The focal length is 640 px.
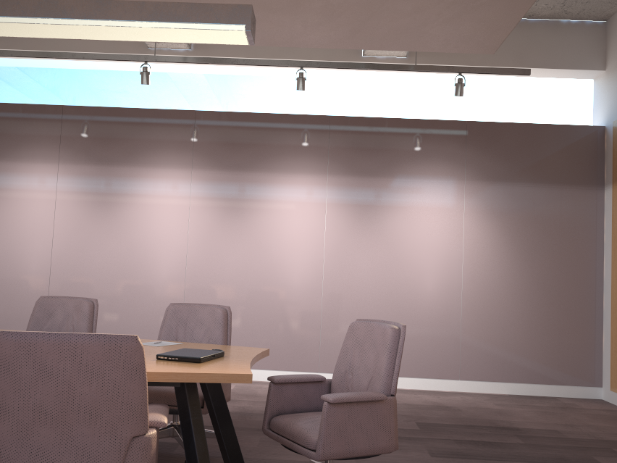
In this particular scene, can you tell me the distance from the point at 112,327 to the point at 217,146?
238 cm

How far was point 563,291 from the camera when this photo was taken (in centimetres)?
719

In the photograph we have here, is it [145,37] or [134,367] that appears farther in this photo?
[145,37]

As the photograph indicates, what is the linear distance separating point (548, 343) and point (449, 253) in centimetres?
146

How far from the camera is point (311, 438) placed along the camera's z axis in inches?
121

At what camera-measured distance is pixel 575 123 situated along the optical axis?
7.67 metres

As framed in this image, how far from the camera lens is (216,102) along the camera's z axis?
25.4 ft

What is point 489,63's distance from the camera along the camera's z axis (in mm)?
7401

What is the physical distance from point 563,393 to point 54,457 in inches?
247

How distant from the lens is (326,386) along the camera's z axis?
367 centimetres

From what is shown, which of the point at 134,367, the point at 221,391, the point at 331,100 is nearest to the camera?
the point at 134,367

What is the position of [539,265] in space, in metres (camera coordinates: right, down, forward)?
(2.58, 0.38, 7.22)

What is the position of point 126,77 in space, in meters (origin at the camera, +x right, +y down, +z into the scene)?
(-2.22, -1.88, 7.77)

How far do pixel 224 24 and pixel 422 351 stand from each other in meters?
4.88

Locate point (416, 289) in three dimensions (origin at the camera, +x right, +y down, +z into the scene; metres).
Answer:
(1.20, 0.65, 7.22)

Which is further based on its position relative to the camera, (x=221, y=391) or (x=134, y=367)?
(x=221, y=391)

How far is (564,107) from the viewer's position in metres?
7.68

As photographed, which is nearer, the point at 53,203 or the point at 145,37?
the point at 145,37

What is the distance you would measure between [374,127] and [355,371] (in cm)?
432

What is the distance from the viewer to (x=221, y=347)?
3664 mm

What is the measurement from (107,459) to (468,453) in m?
3.07

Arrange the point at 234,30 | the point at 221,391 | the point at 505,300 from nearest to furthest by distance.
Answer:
the point at 234,30, the point at 221,391, the point at 505,300

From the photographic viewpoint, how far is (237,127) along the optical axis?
737 cm
